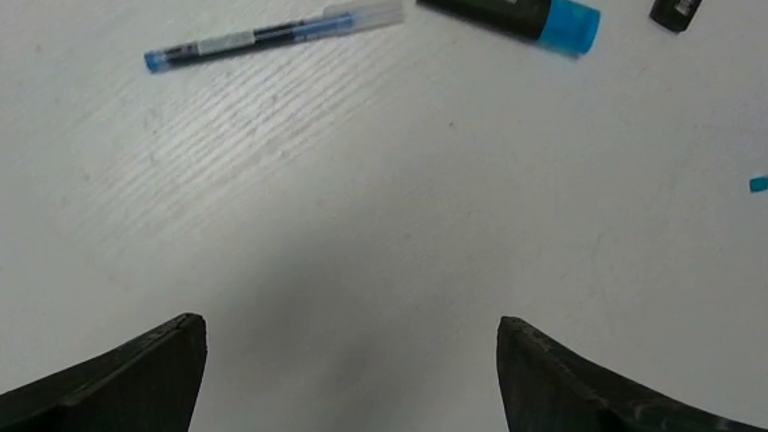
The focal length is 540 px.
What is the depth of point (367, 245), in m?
0.32
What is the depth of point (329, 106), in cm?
30.4
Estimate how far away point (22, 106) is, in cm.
27.7
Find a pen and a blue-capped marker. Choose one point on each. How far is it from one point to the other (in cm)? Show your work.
Pen: pixel (382, 11), depth ~ 30.0 cm
Blue-capped marker: pixel (562, 25), depth ~ 30.3 cm
Gap across the image ~ 10.2 cm
Depth gap = 30.3 - 30.0 = 0.3 cm
Straight-line distance = sqrt(gap across the image**2 + depth gap**2) = sqrt(10.2**2 + 0.3**2) = 10.2 cm
